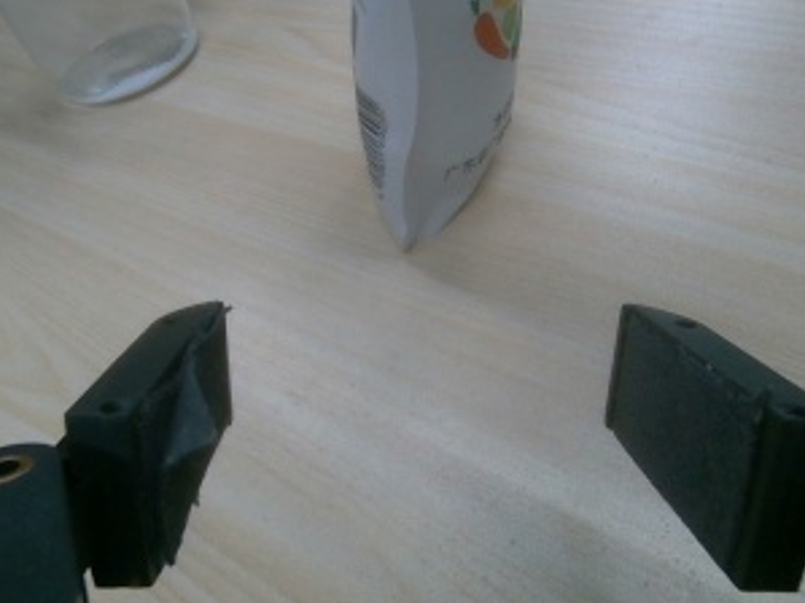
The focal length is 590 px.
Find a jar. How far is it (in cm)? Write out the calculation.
Location: (98, 22)
Endpoints: (20, 40), (197, 40)
Apparent span = 197 − 20 = 177 px
Actual span ≈ 8.0 cm
Distance from the camera = focal length × actual span / apparent span = 590 × 8.0 / 177 = 26.7 cm
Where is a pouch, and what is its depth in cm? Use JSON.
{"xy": [442, 98], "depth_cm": 15.5}
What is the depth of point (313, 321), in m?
0.184
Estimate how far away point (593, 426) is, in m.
0.146
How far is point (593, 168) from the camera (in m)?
0.199
